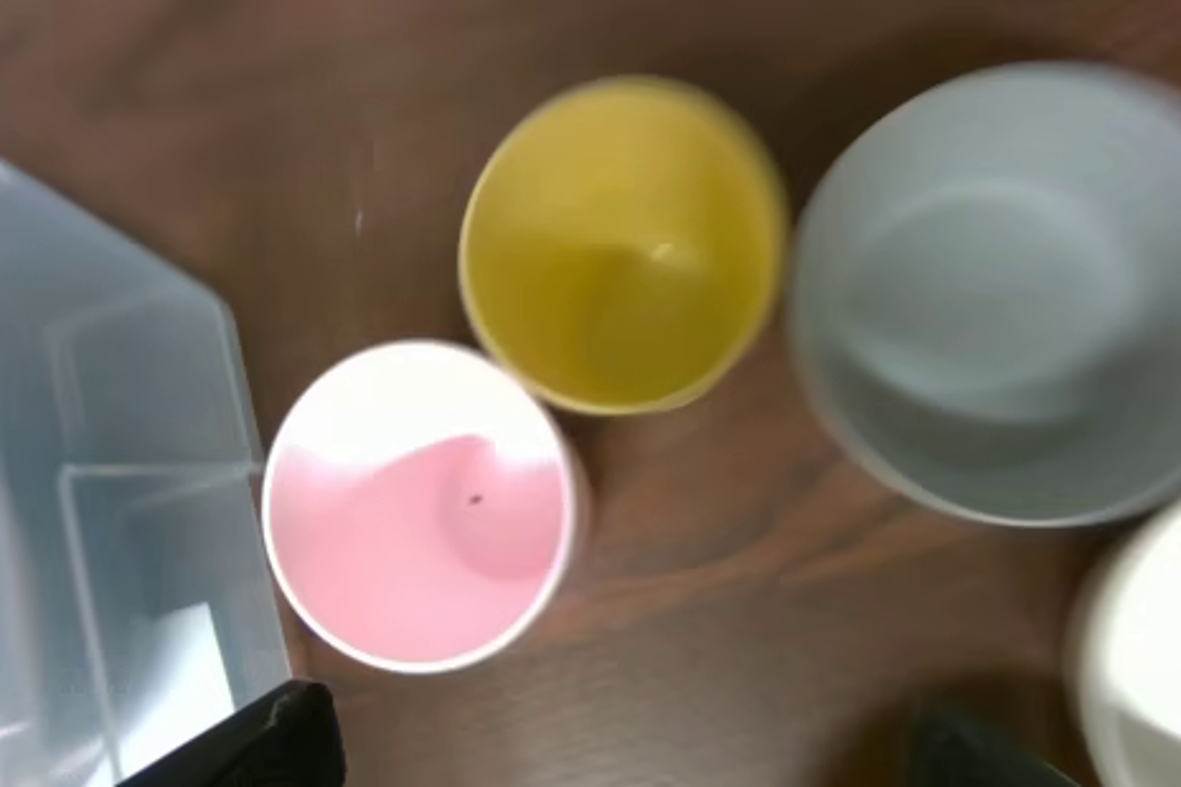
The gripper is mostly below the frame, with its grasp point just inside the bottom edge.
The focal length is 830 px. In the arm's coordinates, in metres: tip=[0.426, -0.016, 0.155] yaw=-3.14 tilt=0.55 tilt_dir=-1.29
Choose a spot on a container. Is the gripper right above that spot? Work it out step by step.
Container: pixel (49, 346)
Spot straight below the gripper: (698, 616)
Gap right in the picture ~ -0.150 m
Gap up in the picture ~ 0.069 m
Picture right, in the arm's axes = (cos(yaw), sin(yaw)) = (cos(-3.14), sin(-3.14)) = (-1.000, -0.002)
Picture up, in the arm's axes = (-sin(yaw), cos(yaw)) = (0.002, -1.000)
Move = gap right * picture right + gap up * picture up = -0.150 * (-1.000, -0.002) + 0.069 * (0.002, -1.000) = (0.150, -0.069) m
New position = tip + move = (0.426, -0.016) + (0.150, -0.069) = (0.576, -0.085) m
Distance to move = sqrt(0.150**2 + (-0.069)**2) = 0.165 m
Lined up (within 0.02 m)? 0.165 >= 0.02, so no
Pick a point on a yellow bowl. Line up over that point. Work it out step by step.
Yellow bowl: pixel (626, 219)
Spot straight below the gripper: (698, 616)
Gap right in the picture ~ -0.020 m
Gap up in the picture ~ 0.120 m
Picture right, in the arm's axes = (cos(yaw), sin(yaw)) = (cos(-3.14), sin(-3.14)) = (-1.000, -0.002)
Picture up, in the arm's axes = (-sin(yaw), cos(yaw)) = (0.002, -1.000)
Move = gap right * picture right + gap up * picture up = -0.020 * (-1.000, -0.002) + 0.120 * (0.002, -1.000) = (0.020, -0.120) m
New position = tip + move = (0.426, -0.016) + (0.020, -0.120) = (0.446, -0.136) m
Distance to move = sqrt(0.020**2 + (-0.120)**2) = 0.122 m
Lined up to begin with (within 0.02 m)? 0.122 >= 0.02, so no
